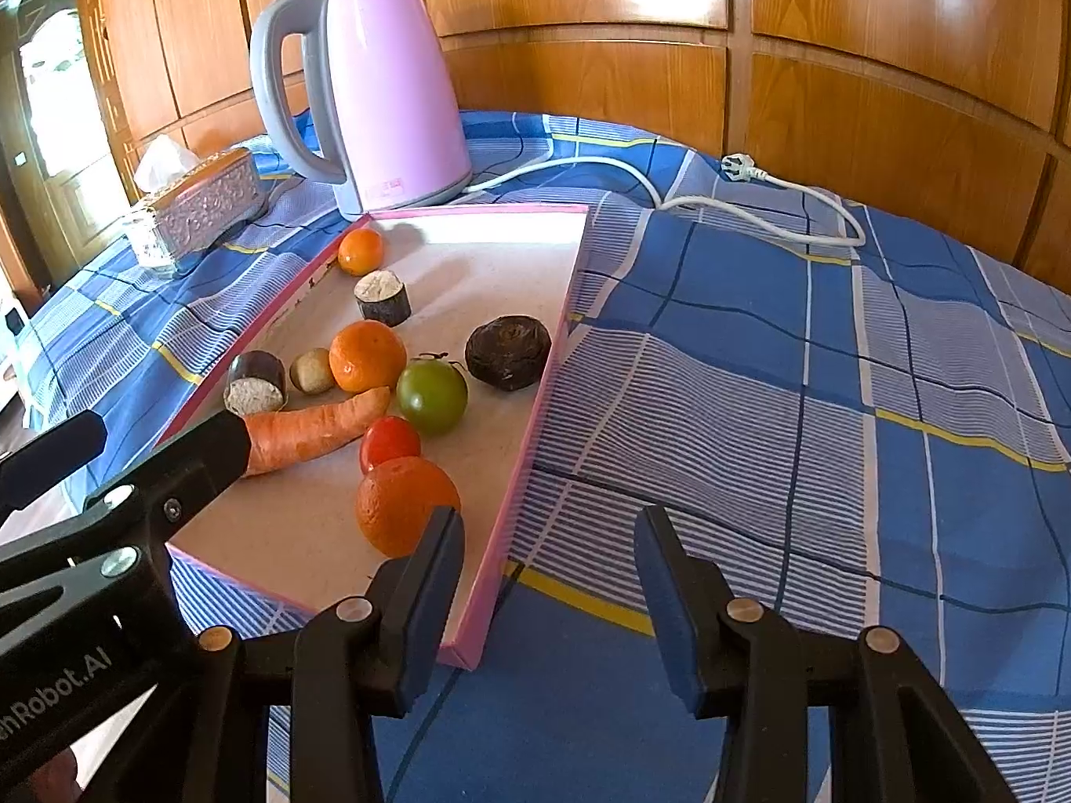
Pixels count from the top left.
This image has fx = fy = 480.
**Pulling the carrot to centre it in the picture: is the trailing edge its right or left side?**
left

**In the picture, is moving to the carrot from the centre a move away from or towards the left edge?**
towards

